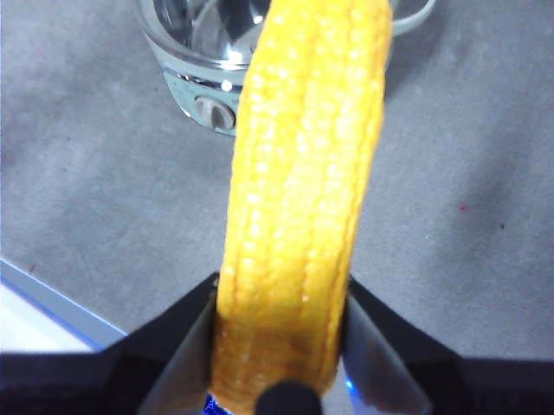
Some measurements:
The corn located at <299, 199> is at a depth of 4 inches.
Measured from the camera, point <248, 202> is 4 inches away.
The estimated depth of point <428, 121> from the camera is 16 inches.
Of point <208, 92> and point <76, 337>, the lower depth value goes to point <208, 92>.
As far as I can tell, point <442, 49> is 17 inches from the camera.
The range from the camera to point <86, 143> is 18 inches.
